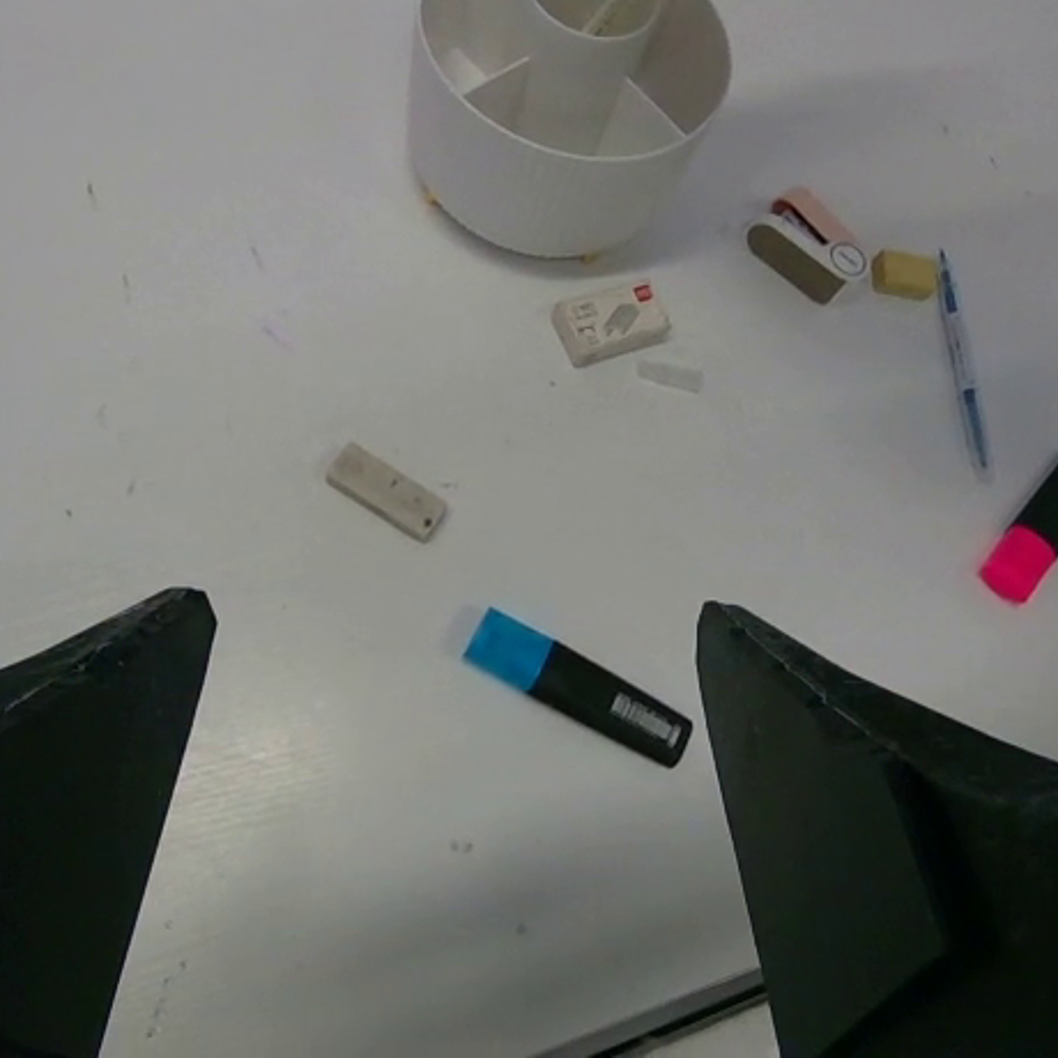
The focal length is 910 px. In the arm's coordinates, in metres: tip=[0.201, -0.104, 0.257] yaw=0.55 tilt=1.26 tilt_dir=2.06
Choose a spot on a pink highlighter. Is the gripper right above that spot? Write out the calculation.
Pink highlighter: pixel (1049, 518)
Where the gripper would land: (361, 769)
Gap right in the image ≈ 0.344 m
Gap up in the image ≈ 0.130 m
Image right, in the arm's axes = (cos(yaw), sin(yaw)) = (cos(0.55), sin(0.55)) = (0.853, 0.523)
Image up, in the arm's axes = (-sin(yaw), cos(yaw)) = (-0.523, 0.853)
Move = gap right · image right + gap up · image up = 0.344 · (0.853, 0.523) + 0.130 · (-0.523, 0.853) = (0.225, 0.291) m
New position = tip + move = (0.201, -0.104) + (0.225, 0.291) = (0.426, 0.187) m
Distance to move = √(0.225² + 0.291²) = 0.368 m
Lined up (within 0.02 m)? 0.368 ≥ 0.02, so no
